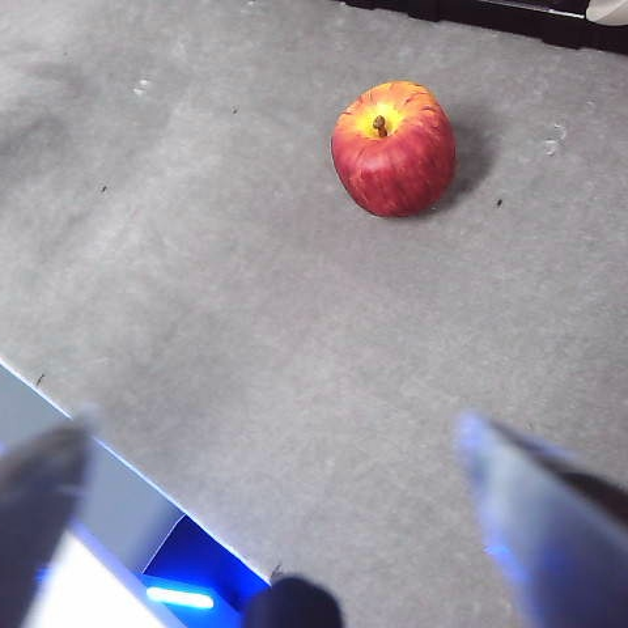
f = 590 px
For the next grasp on the apple, shift left or shift right?
=> right
As the gripper's camera sees it, which way, up or down, to aim at the apple?
=> up
How much farther forward along the tool axis is the apple than the fingertips, in centimeters? No need to be exact. Number only.
=> 22
